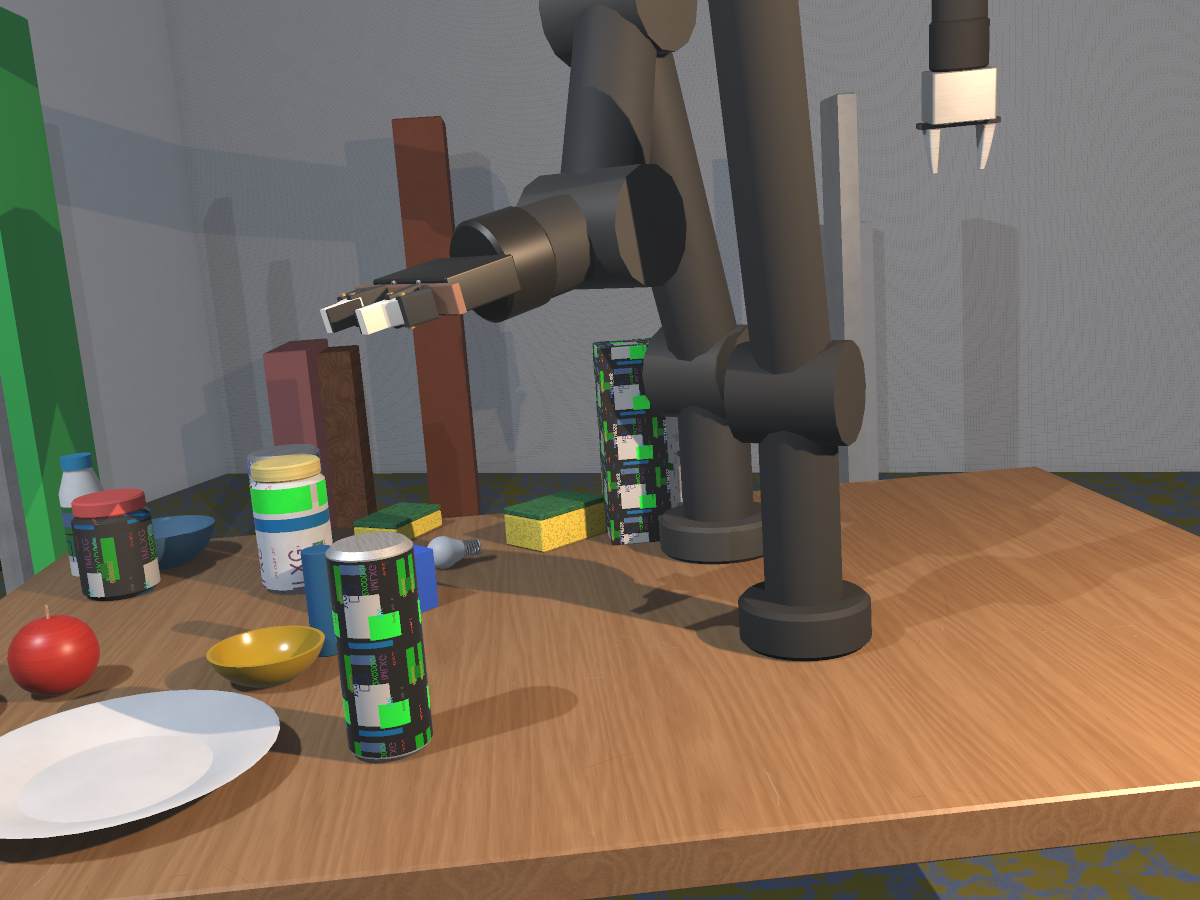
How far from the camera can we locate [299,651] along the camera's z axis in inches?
34.37

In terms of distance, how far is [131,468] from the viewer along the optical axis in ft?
14.90

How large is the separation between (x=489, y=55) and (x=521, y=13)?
0.651 ft

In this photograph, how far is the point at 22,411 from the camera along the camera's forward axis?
198.2cm

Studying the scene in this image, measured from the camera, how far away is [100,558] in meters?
1.06

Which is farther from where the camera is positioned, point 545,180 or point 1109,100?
point 1109,100

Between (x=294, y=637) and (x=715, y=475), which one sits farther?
(x=715, y=475)

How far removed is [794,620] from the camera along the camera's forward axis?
2.624 ft

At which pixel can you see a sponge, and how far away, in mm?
(554, 520), 1136 mm

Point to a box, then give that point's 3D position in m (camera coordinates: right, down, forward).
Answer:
[629, 444], at (0.029, -0.005, 1.122)

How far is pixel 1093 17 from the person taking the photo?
3.71 m

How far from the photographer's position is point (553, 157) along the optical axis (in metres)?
4.36

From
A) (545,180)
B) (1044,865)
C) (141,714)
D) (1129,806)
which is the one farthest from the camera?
(1044,865)

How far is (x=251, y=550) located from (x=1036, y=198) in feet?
11.09

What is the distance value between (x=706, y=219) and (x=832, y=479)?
0.974 ft

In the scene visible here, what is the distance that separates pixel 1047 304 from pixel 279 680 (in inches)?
143.47

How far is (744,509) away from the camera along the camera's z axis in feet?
3.52

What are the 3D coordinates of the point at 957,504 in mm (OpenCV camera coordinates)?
(379, 58, 1203)

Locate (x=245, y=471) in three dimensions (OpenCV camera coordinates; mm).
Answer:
(-1590, 96, 5090)
